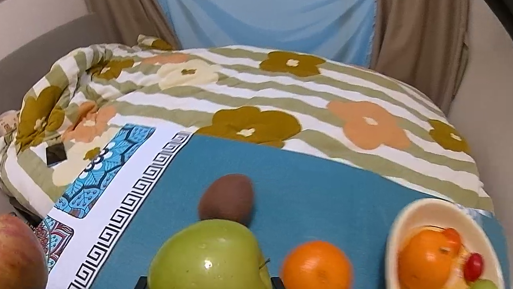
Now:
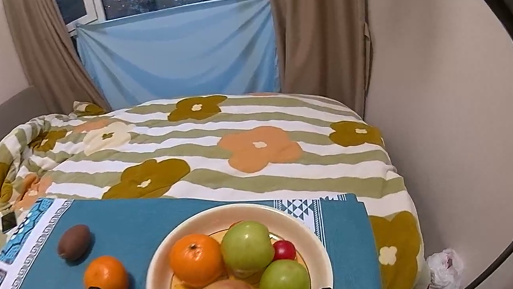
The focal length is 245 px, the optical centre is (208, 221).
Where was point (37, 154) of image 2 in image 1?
[97, 81]
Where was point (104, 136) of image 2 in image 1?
[183, 72]
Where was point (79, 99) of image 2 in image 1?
[146, 33]
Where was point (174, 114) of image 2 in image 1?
[267, 63]
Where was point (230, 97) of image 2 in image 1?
[329, 62]
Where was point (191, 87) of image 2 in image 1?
[279, 41]
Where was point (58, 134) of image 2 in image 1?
[122, 64]
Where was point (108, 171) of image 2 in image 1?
[194, 109]
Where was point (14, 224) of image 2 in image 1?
[63, 158]
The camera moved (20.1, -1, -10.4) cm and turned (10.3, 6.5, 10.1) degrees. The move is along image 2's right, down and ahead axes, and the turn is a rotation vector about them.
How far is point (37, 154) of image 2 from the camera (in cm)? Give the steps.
In image 1: (97, 81)
Lens distortion: too large to triangulate
Depth ≈ 97.9 cm
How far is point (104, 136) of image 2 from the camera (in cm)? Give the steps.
In image 1: (183, 72)
Lens distortion: too large to triangulate
Depth ≈ 102.8 cm
